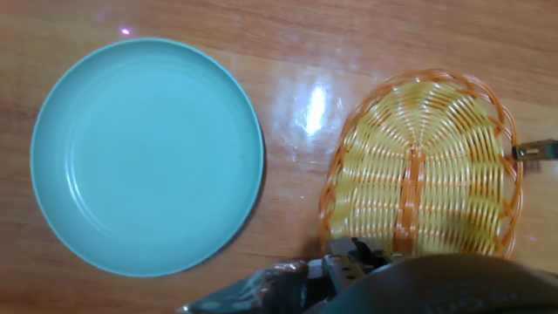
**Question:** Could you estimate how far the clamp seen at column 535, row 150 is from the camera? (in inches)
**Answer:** 11.3 inches.

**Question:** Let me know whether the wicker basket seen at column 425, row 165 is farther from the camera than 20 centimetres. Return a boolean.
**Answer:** True

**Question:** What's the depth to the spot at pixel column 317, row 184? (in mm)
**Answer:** 349 millimetres.

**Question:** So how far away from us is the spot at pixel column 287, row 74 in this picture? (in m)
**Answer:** 0.354 metres.

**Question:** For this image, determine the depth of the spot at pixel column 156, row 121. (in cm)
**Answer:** 35.5 centimetres.

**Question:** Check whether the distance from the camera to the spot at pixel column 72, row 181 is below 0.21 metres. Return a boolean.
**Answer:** False

